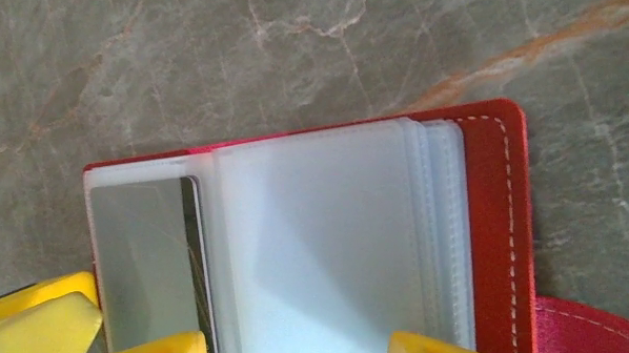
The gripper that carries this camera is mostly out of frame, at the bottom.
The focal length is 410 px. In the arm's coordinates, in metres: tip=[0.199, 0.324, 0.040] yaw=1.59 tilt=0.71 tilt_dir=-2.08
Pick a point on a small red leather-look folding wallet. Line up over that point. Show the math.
Small red leather-look folding wallet: pixel (305, 245)
Spot straight below the gripper: (327, 332)
Error right in the picture ~ -0.007 m
Error up in the picture ~ 0.021 m
Picture right, in the arm's axes = (cos(yaw), sin(yaw)) = (cos(1.59), sin(1.59)) = (-0.019, 1.000)
Picture up, in the arm's axes = (-sin(yaw), cos(yaw)) = (-1.000, -0.019)
Move = error right * picture right + error up * picture up = -0.007 * (-0.019, 1.000) + 0.021 * (-1.000, -0.019) = (-0.021, -0.007) m
New position = tip + move = (0.199, 0.324) + (-0.021, -0.007) = (0.178, 0.317) m
Distance to move = sqrt((-0.021)**2 + (-0.007)**2) = 0.022 m
Lined up to begin with (within 0.02 m)? 0.022 >= 0.02, so no
